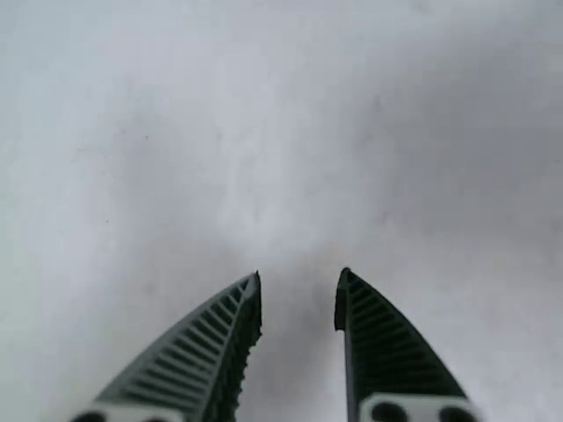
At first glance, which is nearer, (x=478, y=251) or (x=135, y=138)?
(x=478, y=251)

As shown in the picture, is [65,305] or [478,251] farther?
[65,305]

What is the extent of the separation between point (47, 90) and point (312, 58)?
0.136 m

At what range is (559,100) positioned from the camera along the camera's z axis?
132 mm

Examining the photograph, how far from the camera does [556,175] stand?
0.127 meters

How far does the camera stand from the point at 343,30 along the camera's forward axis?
16.1 cm

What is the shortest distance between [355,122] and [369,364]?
93 mm

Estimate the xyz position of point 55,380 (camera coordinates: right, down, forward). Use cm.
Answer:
(-9.3, 7.0, 16.5)

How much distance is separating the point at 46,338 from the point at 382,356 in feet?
0.488

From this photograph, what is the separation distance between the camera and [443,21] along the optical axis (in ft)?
0.491

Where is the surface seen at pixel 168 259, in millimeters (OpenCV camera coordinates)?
(-45, 20, 162)

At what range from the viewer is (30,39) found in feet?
0.698

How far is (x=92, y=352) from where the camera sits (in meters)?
0.163

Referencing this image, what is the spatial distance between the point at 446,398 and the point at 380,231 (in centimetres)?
7.0

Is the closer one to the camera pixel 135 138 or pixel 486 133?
pixel 486 133

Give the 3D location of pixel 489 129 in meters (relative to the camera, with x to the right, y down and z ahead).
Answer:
(0.072, -0.028, 0.137)

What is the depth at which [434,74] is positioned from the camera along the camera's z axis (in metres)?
0.147

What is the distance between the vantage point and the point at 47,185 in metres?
0.188

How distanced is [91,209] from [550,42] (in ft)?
0.627

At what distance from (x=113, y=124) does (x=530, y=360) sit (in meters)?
0.186

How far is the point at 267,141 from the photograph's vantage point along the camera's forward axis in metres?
0.161
